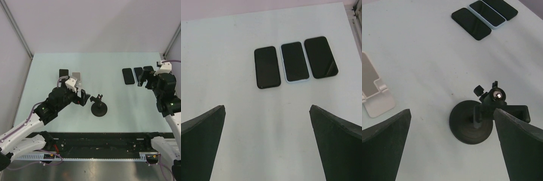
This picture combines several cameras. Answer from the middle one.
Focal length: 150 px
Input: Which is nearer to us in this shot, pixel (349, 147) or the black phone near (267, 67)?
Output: Pixel (349, 147).
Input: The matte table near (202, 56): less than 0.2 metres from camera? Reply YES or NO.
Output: NO.
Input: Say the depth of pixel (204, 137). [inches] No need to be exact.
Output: 4 inches.
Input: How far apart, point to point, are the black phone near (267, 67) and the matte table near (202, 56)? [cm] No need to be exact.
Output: 25 centimetres.
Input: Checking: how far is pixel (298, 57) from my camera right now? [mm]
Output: 478 millimetres.
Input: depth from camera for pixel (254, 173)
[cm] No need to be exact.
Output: 37 centimetres.
